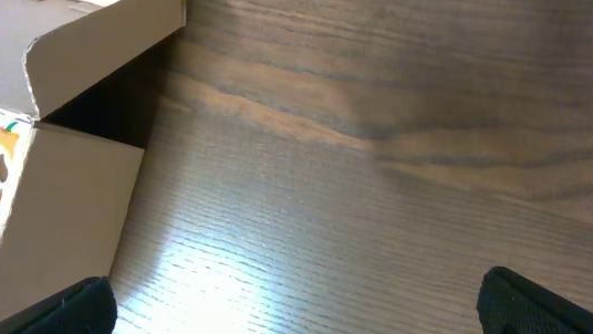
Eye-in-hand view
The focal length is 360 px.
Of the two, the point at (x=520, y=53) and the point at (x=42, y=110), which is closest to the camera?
the point at (x=42, y=110)

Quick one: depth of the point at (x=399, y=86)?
~0.241 meters

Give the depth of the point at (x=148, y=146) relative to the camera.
~0.264 meters

